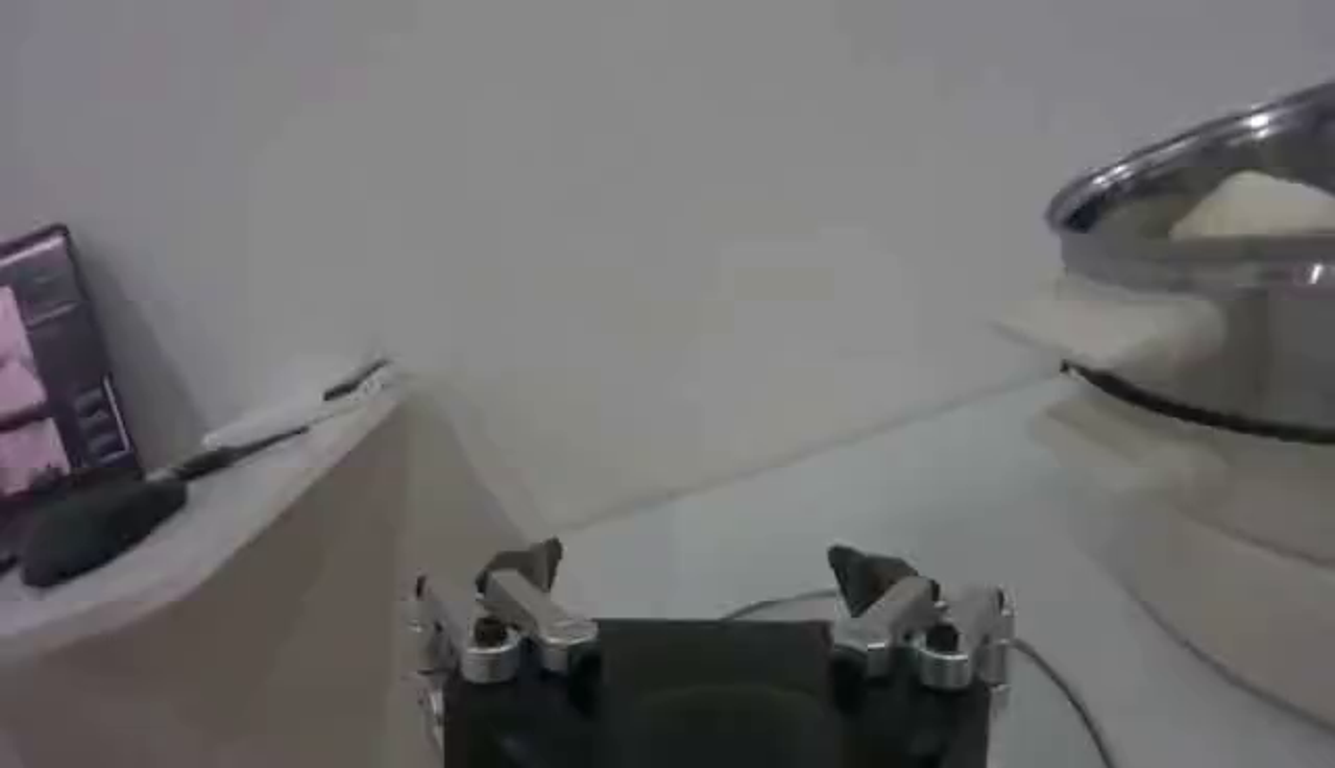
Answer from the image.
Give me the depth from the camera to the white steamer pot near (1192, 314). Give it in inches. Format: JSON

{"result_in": 9.7}

